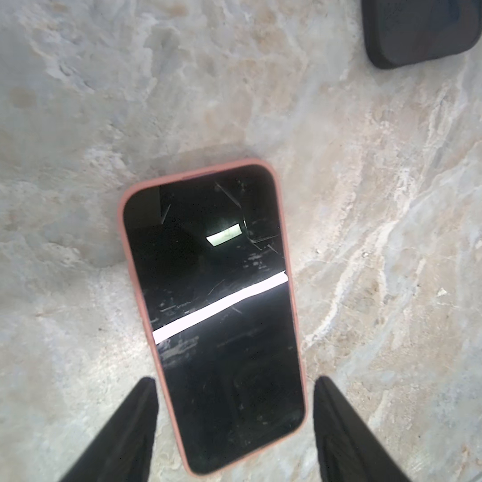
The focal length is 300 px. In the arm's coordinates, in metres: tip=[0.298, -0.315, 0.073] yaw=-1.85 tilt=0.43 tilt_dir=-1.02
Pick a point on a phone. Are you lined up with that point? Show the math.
Phone: at (213, 316)
Spot straight below the gripper: (197, 314)
Error right in the image ≈ 0.008 m
Error up in the image ≈ -0.002 m
Image right, in the arm's axes = (cos(yaw), sin(yaw)) = (cos(-1.85), sin(-1.85)) = (-0.276, -0.961)
Image up, in the arm's axes = (-sin(yaw), cos(yaw)) = (0.961, -0.276)
Move = error right × image right + error up × image up = 0.008 × (-0.276, -0.961) + (-0.002) × (0.961, -0.276) = (-0.004, -0.007) m
Goal = tip + move = (0.298, -0.315) + (-0.004, -0.007) = (0.294, -0.322) m
Distance to move = √((-0.004)² + (-0.007)²) = 0.008 m
Lined up (within 0.02 m)? 0.008 < 0.02, so yes
